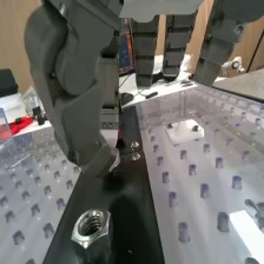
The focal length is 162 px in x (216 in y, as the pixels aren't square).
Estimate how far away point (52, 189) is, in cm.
17.0
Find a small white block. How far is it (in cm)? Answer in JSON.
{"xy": [185, 131], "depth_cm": 19.2}
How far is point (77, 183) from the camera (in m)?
0.151
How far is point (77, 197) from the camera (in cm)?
13.3
